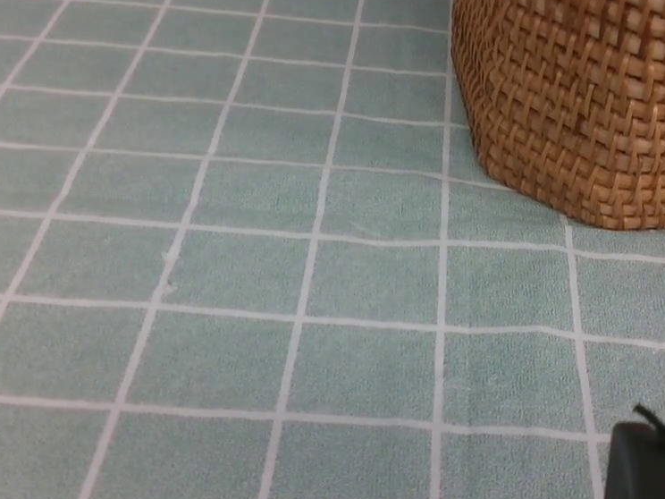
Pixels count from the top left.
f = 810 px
Operator: Find the distance between point <80, 337> and the camera.
Options: 11 inches | 6 inches | 3 inches
Robot: 11 inches
Operator: From where the camera sits, does point <124, 453> lie nearer than point <110, 137>?
Options: Yes | No
Robot: Yes
Operator: Give me the depth of point <295, 406>.
Options: 5 inches | 10 inches | 3 inches | 18 inches
Robot: 10 inches
Operator: How far does point <413, 397> lie from the point of view of this shot?
Options: 10 inches | 20 inches
Robot: 10 inches
Operator: How far off is point <80, 337> from point <110, 137>?
Options: 4 inches | 12 inches | 7 inches
Robot: 4 inches
Operator: Work out how far point <449, 24> is from the camera's viewpoint.
Options: 16 inches | 26 inches
Robot: 16 inches
Operator: Estimate how far from the lens point <104, 46> is.
Options: 16 inches | 73 inches | 159 inches | 34 inches
Robot: 16 inches
Operator: I'm wondering how far point <124, 453> is from point <449, 24>.
Options: 16 inches | 11 inches
Robot: 11 inches
